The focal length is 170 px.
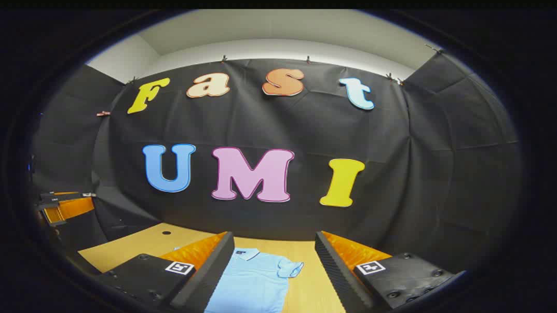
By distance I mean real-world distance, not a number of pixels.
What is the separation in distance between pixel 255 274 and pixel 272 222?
0.994 ft

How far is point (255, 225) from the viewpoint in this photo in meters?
0.747

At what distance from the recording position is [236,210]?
0.736 metres

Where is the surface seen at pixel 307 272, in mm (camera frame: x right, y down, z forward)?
(135, 580, 559)

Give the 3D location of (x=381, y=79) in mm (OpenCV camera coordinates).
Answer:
(607, -533, 748)

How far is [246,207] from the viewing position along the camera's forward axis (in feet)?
2.414

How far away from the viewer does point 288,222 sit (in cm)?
74.3

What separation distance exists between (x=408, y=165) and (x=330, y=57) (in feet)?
2.842

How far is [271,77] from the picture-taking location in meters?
0.762

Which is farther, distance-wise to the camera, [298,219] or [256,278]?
[298,219]

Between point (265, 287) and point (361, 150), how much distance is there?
795mm

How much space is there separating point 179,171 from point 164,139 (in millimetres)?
212

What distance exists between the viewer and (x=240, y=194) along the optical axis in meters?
0.730

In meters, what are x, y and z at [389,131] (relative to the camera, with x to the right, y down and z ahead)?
(0.576, -0.161, 0.721)

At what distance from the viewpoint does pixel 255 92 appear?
2.446 feet

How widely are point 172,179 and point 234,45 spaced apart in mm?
1040

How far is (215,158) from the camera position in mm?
722

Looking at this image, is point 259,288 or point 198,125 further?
point 198,125

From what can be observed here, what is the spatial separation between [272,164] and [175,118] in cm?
56.7

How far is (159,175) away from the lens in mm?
697

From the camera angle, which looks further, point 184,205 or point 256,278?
point 184,205
